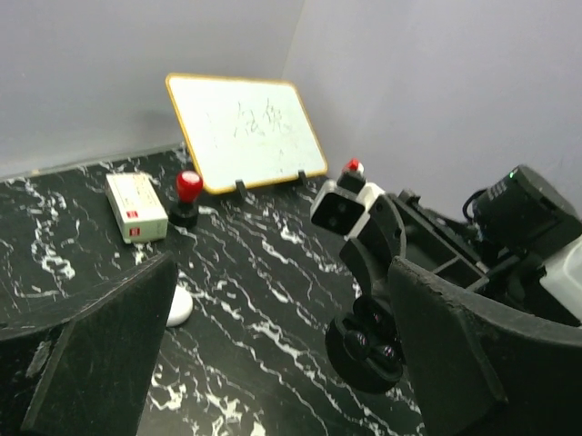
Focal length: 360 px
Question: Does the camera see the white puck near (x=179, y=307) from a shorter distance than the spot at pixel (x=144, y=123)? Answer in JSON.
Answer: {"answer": true}

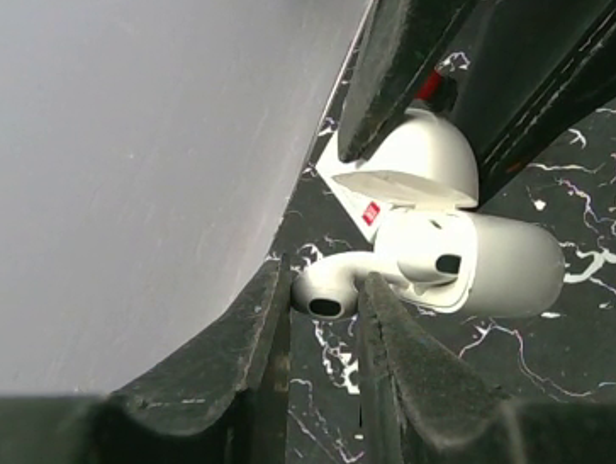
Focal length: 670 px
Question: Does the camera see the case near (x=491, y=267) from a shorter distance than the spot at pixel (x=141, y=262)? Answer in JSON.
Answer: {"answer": true}

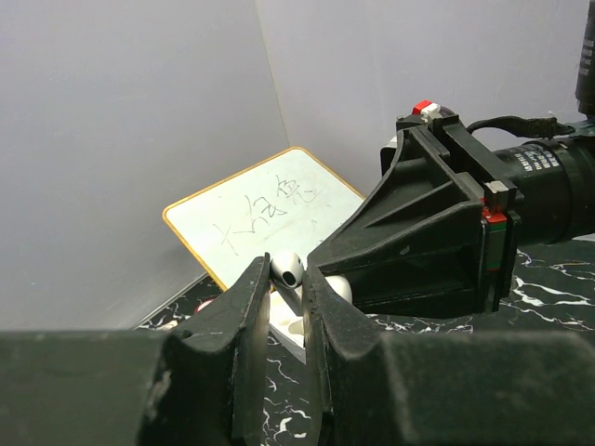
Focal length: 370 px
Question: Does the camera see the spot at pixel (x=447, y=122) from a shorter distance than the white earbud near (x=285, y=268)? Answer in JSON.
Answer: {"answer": false}

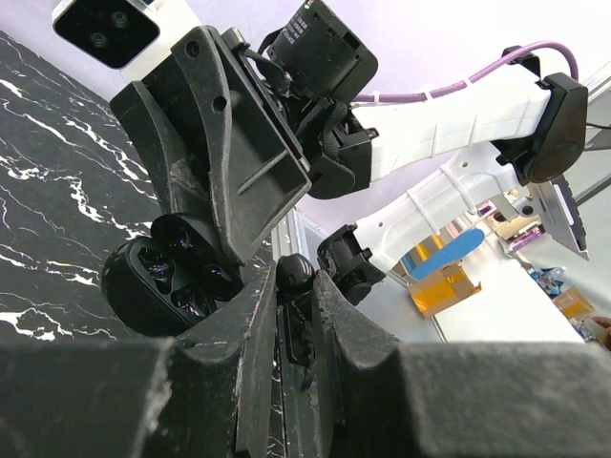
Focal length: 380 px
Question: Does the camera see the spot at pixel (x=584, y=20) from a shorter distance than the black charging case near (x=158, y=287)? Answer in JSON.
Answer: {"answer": false}

